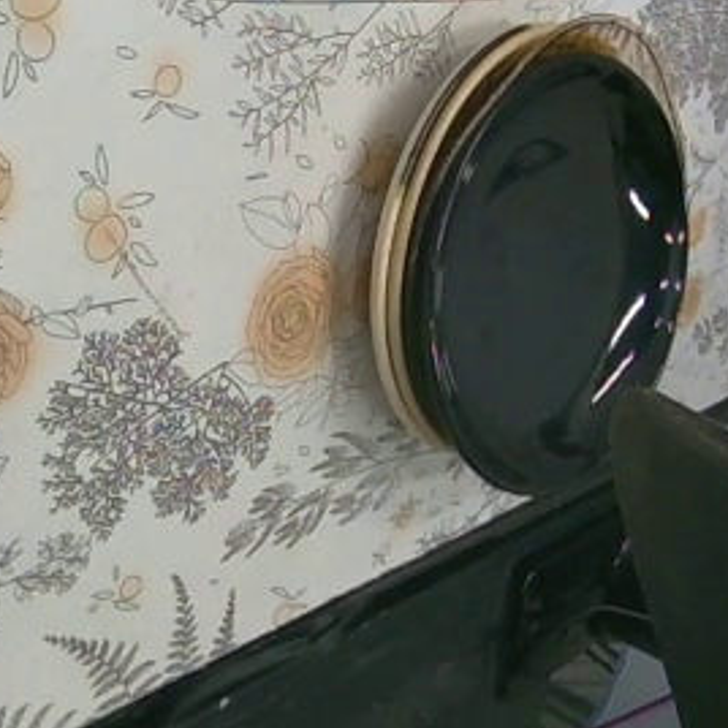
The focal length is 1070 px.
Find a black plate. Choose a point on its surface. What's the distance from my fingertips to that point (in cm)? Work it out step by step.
Where the fingertips would meet: pixel (297, 410), depth ≈ 14.9 cm
Black plate: pixel (541, 292), depth ≈ 37.7 cm
Forward = object depth − fingertip depth = 37.7 − 14.9 = 22.8 cm
Right of the fingertips ≈ 8.4 cm
Down from the fingertips ≈ -1.4 cm
Total distance = √(forward² + right² + down²) = √(22.8² + 8.4² + (-1.4)²) = 24.3 cm
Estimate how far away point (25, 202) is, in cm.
24.3
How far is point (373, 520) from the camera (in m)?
0.378
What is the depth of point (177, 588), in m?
0.311
